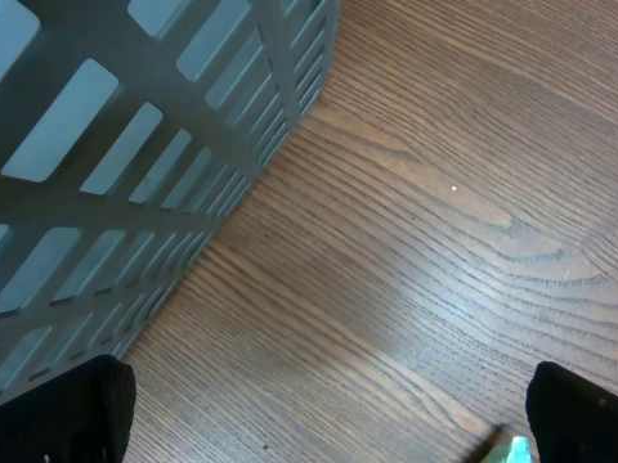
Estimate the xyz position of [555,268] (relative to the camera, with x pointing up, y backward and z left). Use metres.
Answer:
(-0.024, -0.268, -0.163)

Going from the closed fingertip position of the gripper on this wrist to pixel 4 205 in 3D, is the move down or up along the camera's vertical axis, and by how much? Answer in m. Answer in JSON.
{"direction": "up", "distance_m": 0.040}

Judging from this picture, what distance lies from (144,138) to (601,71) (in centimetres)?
30.0

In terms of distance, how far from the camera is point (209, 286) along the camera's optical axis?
0.29 m

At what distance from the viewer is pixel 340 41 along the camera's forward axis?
0.29 meters

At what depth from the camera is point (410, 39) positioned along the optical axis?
288 mm

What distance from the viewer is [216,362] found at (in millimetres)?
287

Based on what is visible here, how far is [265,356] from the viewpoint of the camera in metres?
0.28

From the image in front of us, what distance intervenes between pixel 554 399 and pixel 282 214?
22.1cm

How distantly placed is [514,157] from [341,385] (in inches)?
7.56

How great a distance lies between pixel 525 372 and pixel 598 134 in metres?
0.17

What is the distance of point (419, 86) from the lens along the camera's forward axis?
0.935 ft

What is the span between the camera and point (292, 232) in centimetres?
28.7

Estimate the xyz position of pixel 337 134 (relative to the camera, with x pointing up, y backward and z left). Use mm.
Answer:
(67, -288, -20)

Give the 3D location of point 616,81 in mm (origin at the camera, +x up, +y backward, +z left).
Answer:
(102, -272, -208)

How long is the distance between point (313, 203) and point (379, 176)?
48mm

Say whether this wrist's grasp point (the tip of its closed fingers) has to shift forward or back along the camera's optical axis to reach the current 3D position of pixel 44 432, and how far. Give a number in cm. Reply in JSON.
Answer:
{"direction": "back", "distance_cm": 2.3}

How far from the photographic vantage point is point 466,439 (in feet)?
0.88

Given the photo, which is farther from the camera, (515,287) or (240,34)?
(515,287)

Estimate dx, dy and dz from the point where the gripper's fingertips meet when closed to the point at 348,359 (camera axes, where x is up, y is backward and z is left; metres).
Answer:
(-0.052, -0.183, -0.023)

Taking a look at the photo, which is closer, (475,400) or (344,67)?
(475,400)

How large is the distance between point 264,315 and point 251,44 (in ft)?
0.61

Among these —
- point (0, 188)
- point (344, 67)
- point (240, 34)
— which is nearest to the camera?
point (0, 188)

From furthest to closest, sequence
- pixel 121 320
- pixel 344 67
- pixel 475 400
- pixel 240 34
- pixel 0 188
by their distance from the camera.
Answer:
pixel 344 67 → pixel 475 400 → pixel 121 320 → pixel 240 34 → pixel 0 188

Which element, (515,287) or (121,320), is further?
(515,287)

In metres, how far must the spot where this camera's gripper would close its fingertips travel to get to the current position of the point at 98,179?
0.08

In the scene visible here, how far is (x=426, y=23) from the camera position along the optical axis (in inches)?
11.32
